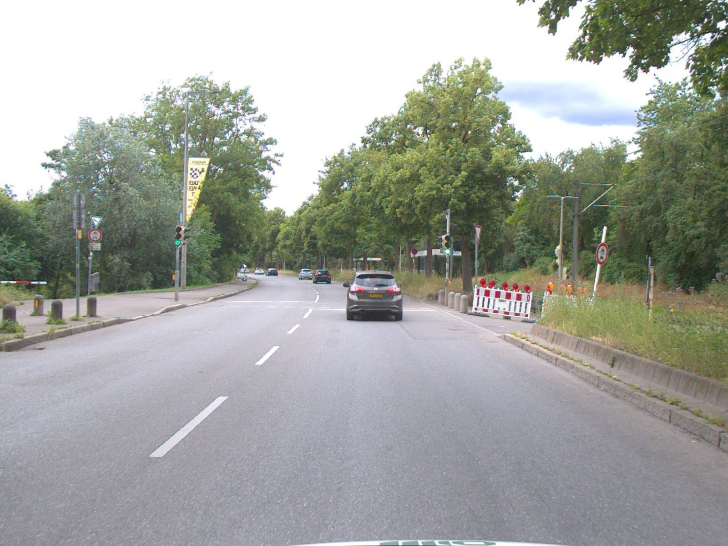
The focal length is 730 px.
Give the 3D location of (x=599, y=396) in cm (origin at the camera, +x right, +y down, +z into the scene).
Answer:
(295, 148, 907)

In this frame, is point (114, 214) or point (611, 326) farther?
point (114, 214)

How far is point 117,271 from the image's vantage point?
46426 millimetres

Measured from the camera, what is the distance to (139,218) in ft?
149

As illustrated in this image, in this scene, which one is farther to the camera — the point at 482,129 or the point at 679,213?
the point at 679,213

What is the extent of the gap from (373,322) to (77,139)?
31346 millimetres

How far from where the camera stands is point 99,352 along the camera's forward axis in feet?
44.9

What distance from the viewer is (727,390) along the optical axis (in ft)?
24.2

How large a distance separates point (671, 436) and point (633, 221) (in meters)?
45.2

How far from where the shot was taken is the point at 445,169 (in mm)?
34644

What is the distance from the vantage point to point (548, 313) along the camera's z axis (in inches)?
622

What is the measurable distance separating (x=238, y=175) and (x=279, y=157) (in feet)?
13.1

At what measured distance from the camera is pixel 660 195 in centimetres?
4526

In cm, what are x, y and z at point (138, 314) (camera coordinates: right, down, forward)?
(-723, 127, 2393)

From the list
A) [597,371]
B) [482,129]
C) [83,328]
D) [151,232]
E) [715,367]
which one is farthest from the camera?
[151,232]

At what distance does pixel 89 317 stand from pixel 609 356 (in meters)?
14.7

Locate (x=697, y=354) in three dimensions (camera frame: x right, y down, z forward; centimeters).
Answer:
(386, 90, 832)

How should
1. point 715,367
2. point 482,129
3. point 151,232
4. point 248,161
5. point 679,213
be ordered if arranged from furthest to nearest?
1. point 248,161
2. point 151,232
3. point 679,213
4. point 482,129
5. point 715,367

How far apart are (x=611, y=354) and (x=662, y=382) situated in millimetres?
2078

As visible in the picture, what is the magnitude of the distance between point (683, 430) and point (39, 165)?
54380mm

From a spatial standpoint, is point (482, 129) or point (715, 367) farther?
point (482, 129)

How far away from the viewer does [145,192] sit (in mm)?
48080

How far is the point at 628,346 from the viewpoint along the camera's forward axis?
11.0 meters
